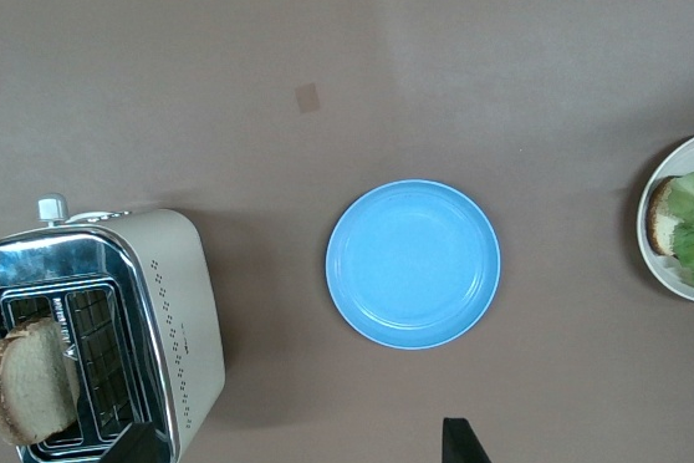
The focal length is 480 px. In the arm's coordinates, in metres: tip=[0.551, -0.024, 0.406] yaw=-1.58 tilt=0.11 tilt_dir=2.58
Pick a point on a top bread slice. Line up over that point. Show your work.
Top bread slice: at (29, 381)
Where the gripper would land: (345, 236)
Error right in the picture ≈ -0.260 m
Error up in the picture ≈ -0.087 m
Picture right, in the arm's axes = (cos(yaw), sin(yaw)) = (cos(-1.58), sin(-1.58)) = (-0.009, -1.000)
Picture up, in the arm's axes = (-sin(yaw), cos(yaw)) = (1.000, -0.009)
Move = error right × picture right + error up × picture up = -0.260 × (-0.009, -1.000) + (-0.087) × (1.000, -0.009) = (-0.085, 0.261) m
New position = tip + move = (0.551, -0.024) + (-0.085, 0.261) = (0.466, 0.237) m
Length of the move = √((-0.085)² + 0.261²) = 0.274 m
Lined up already (within 0.02 m)? 0.274 ≥ 0.02, so no
